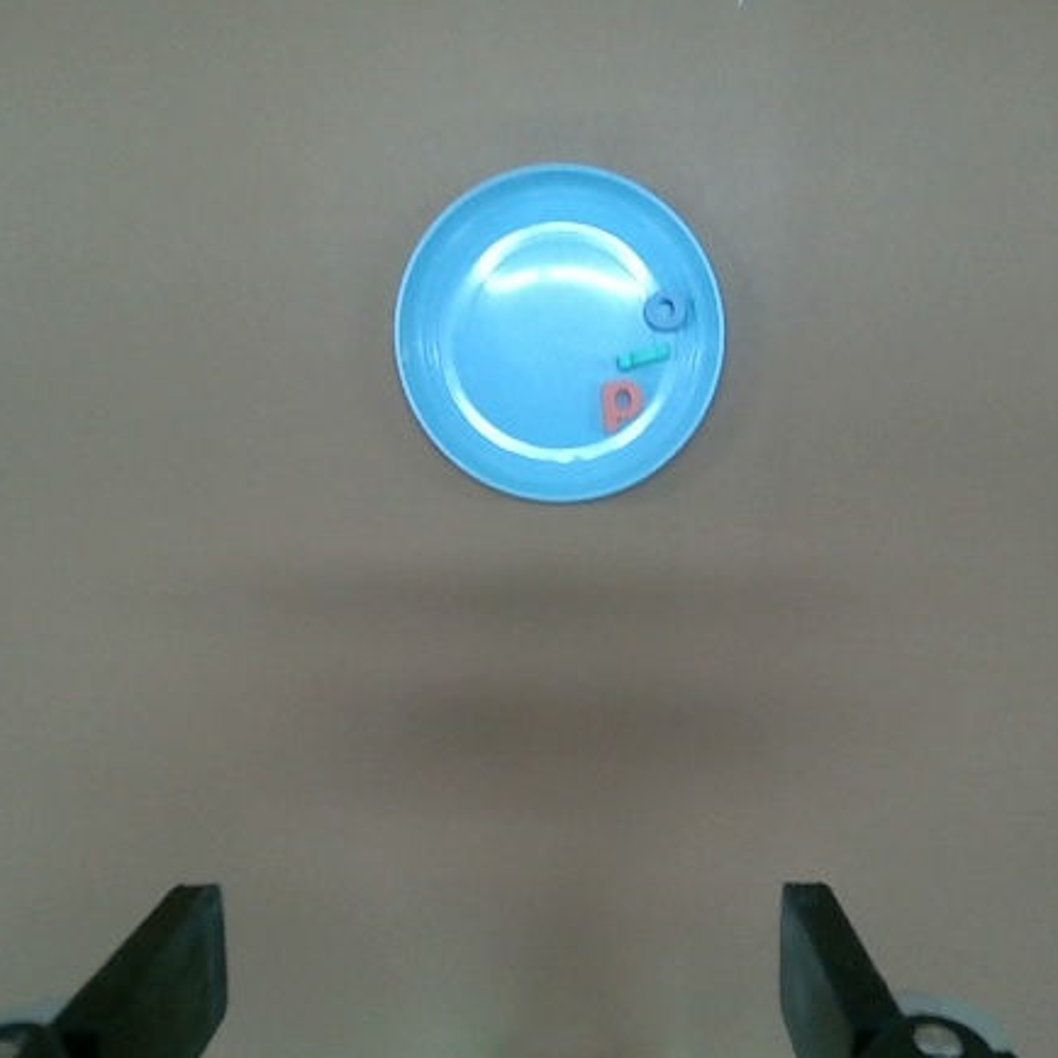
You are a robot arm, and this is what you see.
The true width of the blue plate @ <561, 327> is 19.6 centimeters.
